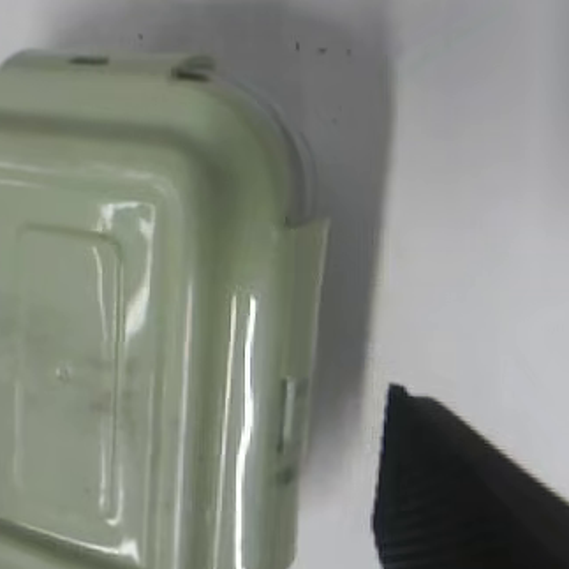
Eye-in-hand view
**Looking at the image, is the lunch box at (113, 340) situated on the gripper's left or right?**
The lunch box at (113, 340)? left.

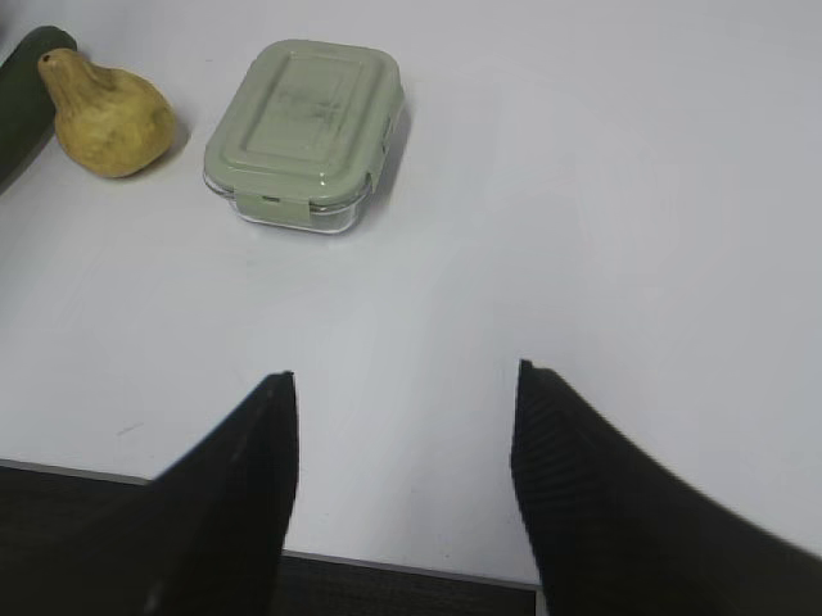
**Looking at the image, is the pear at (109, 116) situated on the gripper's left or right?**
The pear at (109, 116)? left.

